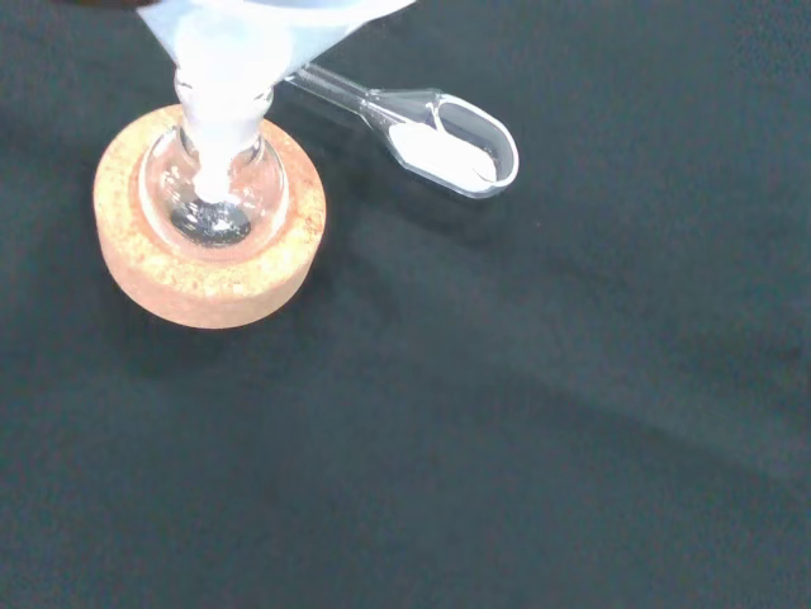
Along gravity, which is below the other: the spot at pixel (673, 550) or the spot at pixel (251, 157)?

The one that's lower is the spot at pixel (673, 550).

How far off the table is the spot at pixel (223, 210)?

Measured up from the table, the spot at pixel (223, 210) is at 0.040 m.

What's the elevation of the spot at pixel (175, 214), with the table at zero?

Relative to the table, the height of the spot at pixel (175, 214) is 0.034 m.

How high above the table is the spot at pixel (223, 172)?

Measured up from the table, the spot at pixel (223, 172) is at 0.058 m.

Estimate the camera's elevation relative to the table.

The camera is 0.274 m above the table.

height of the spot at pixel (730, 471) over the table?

Measured up from the table, the spot at pixel (730, 471) is at 0.000 m.

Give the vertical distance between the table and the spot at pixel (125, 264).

The spot at pixel (125, 264) is 0.024 m above the table.

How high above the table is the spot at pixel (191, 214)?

Relative to the table, the height of the spot at pixel (191, 214) is 0.036 m.

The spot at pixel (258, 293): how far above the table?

Measured up from the table, the spot at pixel (258, 293) is at 0.026 m.

